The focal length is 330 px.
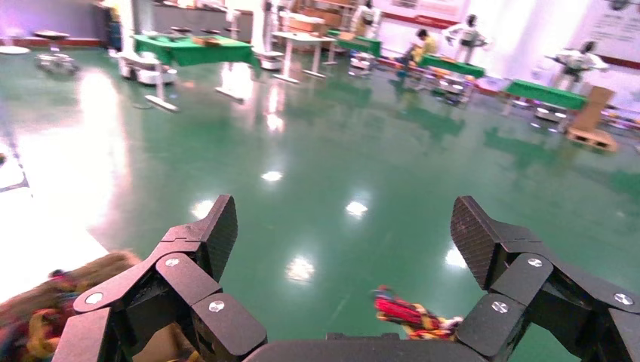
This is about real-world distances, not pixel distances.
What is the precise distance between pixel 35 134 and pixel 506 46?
245.87 inches

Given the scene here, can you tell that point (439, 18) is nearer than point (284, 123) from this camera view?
No

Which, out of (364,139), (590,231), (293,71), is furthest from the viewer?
(293,71)

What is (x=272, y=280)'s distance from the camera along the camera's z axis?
1605 millimetres

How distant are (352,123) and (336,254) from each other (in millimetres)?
2101

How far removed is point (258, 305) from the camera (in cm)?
147.1

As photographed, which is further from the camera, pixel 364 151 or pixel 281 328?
pixel 364 151

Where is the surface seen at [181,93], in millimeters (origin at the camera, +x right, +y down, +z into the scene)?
(-1531, -991, 3564)

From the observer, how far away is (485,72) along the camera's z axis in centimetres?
525.6

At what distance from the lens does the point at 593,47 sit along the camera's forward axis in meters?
4.869

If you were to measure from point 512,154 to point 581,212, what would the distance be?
41.06 inches

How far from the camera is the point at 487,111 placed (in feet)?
16.656

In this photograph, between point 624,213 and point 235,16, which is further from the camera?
point 235,16

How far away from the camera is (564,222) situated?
255.6 cm

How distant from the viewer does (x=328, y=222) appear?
2.054 metres

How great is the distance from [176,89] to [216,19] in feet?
8.057

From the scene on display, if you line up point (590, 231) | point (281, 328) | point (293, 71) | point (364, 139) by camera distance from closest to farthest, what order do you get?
point (281, 328) < point (590, 231) < point (364, 139) < point (293, 71)

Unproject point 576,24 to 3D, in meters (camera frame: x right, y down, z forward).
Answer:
(3.783, -2.385, 4.841)

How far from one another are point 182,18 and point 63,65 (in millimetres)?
2026

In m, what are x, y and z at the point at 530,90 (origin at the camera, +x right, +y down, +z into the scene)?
(3.083, -1.402, 4.821)

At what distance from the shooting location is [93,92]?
327.4cm

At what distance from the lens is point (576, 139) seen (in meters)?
4.451

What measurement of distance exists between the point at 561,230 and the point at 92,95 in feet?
14.168
